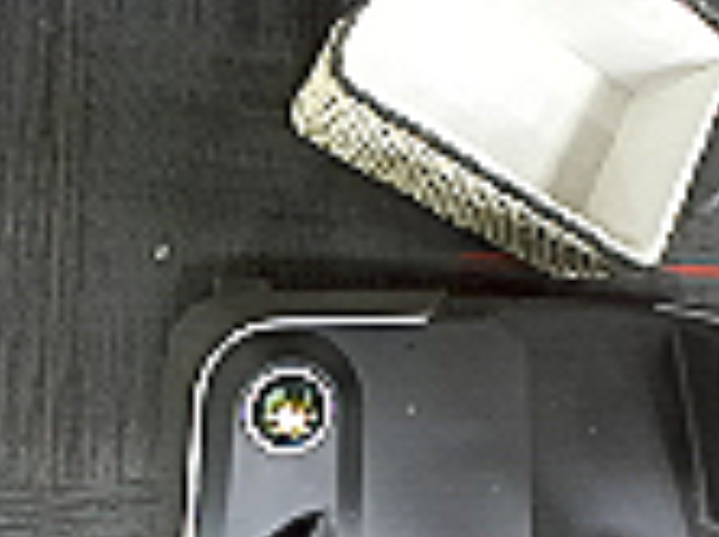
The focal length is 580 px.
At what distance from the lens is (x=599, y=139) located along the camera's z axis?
71.8cm

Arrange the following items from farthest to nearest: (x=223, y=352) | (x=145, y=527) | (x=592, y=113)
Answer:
(x=592, y=113), (x=145, y=527), (x=223, y=352)

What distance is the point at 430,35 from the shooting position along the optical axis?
679 millimetres

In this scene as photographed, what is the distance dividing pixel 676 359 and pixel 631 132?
1.042ft

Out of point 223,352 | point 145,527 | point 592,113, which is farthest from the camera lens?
point 592,113

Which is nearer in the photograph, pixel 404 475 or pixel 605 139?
pixel 404 475

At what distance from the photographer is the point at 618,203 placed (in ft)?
2.133

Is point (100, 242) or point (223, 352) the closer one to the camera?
point (223, 352)

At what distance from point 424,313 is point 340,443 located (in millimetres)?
108

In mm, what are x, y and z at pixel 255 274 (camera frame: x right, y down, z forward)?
(-109, 7, 629)

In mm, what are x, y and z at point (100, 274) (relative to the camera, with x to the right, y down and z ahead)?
(-251, 7, 588)

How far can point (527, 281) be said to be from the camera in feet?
2.366

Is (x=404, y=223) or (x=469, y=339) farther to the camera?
(x=404, y=223)

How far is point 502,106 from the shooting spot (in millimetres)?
701

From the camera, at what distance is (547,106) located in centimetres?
71.6

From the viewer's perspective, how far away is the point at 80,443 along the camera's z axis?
575mm

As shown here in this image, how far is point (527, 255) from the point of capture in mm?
677

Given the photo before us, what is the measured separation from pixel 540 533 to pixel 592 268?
0.301 m

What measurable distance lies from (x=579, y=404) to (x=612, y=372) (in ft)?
0.150

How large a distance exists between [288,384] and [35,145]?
0.392 m

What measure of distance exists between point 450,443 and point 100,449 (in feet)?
1.215

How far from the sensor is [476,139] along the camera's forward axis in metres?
0.691

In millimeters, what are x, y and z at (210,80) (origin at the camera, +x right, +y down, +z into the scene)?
(-153, -194, 625)
